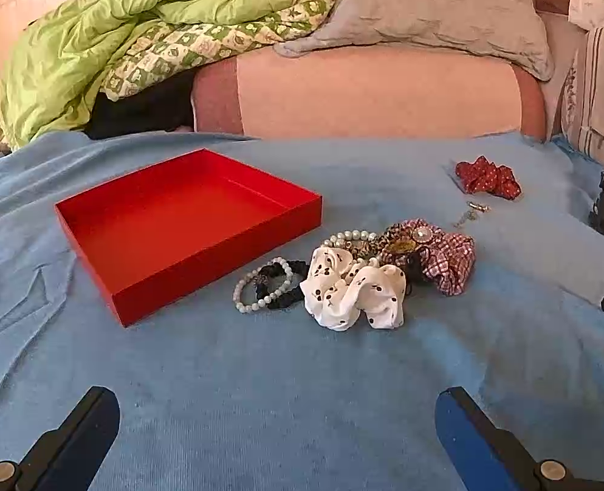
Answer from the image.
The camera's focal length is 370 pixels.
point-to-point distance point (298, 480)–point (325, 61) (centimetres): 71.5
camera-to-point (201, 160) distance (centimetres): 53.3
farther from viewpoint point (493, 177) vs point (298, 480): point (493, 177)
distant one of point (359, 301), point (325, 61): point (325, 61)
